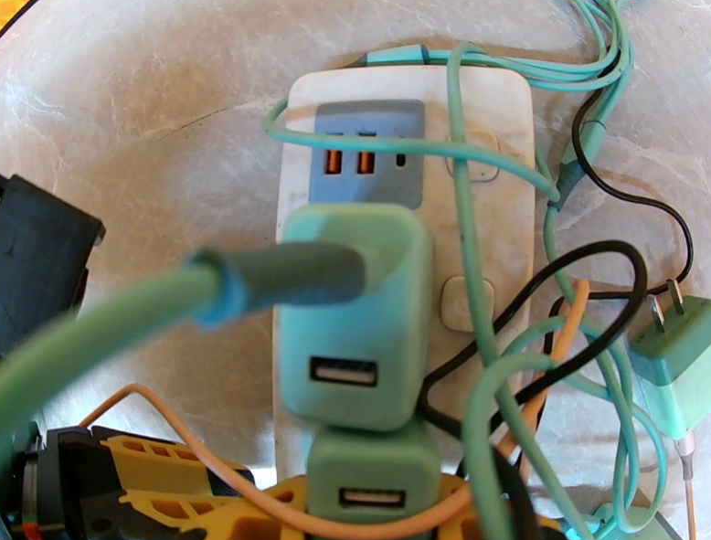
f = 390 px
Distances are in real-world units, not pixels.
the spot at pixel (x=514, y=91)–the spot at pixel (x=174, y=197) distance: 0.144 meters
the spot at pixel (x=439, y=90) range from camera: 0.110 meters
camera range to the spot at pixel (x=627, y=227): 0.125 meters
